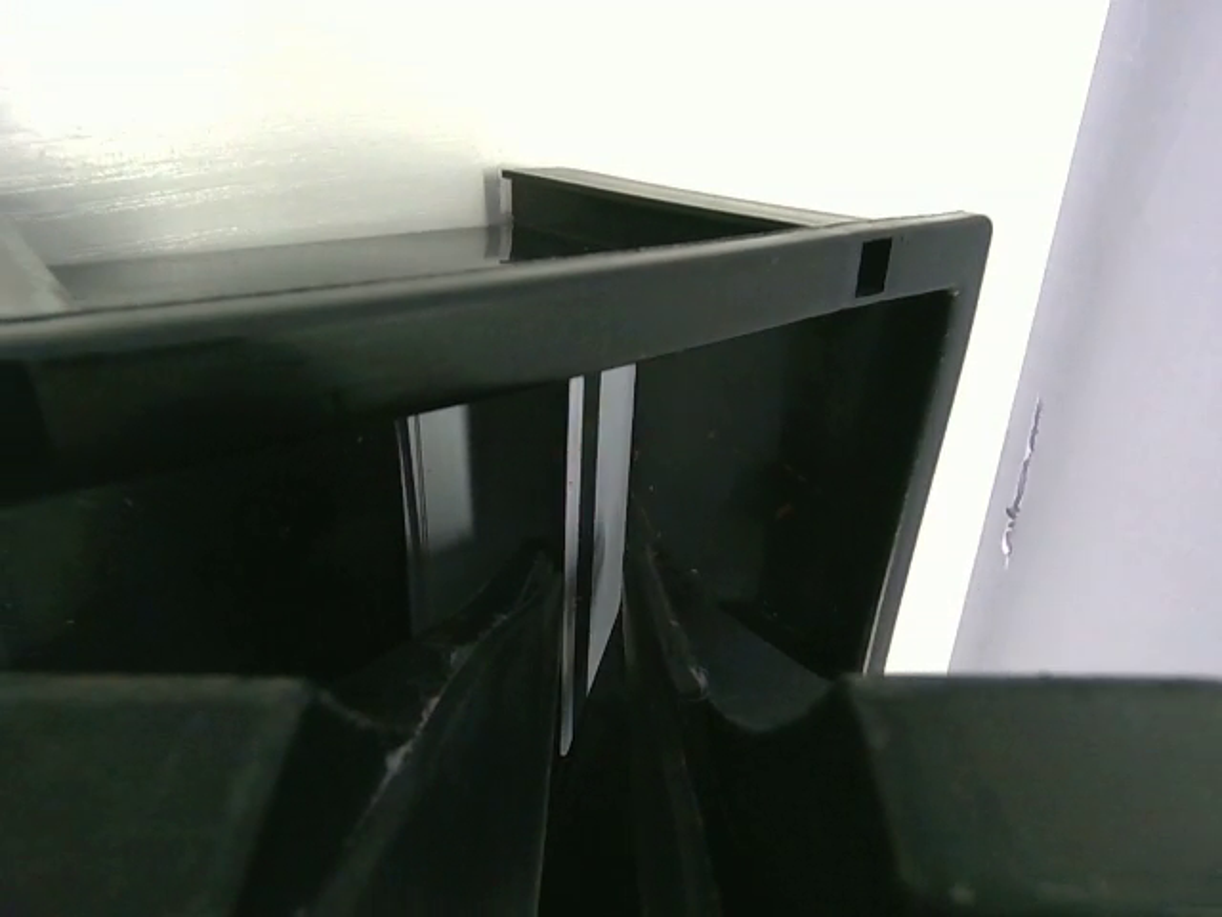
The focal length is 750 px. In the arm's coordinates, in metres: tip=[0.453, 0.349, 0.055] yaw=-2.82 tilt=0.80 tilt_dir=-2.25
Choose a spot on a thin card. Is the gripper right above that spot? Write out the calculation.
Thin card: pixel (606, 518)
Spot straight below the gripper: (571, 532)
Error right in the picture ~ 0.013 m
Error up in the picture ~ -0.003 m
Picture right, in the arm's axes = (cos(yaw), sin(yaw)) = (cos(-2.82), sin(-2.82)) = (-0.949, -0.316)
Picture up, in the arm's axes = (-sin(yaw), cos(yaw)) = (0.316, -0.949)
Move = error right * picture right + error up * picture up = 0.013 * (-0.949, -0.316) + (-0.003) * (0.316, -0.949) = (-0.013, -0.001) m
Goal = tip + move = (0.453, 0.349) + (-0.013, -0.001) = (0.440, 0.348) m
Distance to move = sqrt((-0.013)**2 + (-0.001)**2) = 0.013 m
Lined up (within 0.02 m)? 0.013 < 0.02, so yes
